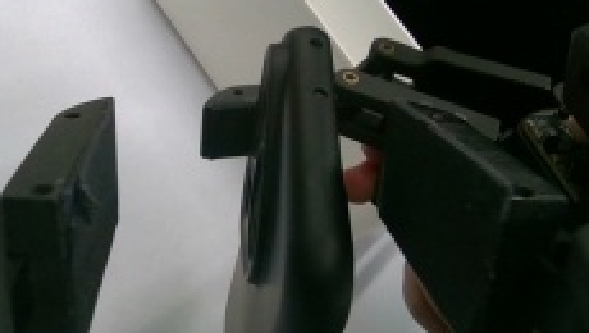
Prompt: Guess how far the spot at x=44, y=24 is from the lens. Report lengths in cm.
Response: 29.7 cm.

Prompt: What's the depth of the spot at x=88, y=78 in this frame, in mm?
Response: 301 mm.

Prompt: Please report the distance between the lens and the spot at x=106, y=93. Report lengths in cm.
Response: 30.5 cm.

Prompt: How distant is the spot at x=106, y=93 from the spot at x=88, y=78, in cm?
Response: 1.3 cm.

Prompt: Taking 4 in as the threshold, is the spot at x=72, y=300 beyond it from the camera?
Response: No.

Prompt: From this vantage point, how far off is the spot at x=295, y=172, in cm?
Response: 10.9 cm.

